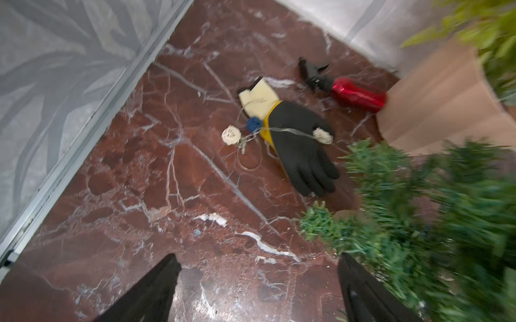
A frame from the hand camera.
Assuming the lens faces south, is the potted plant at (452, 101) east or west of the glove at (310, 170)?
Answer:
west
If a tag for the gripper must sit beside it facing away from the potted plant, should it go on the gripper's left or right side?
Answer:
left
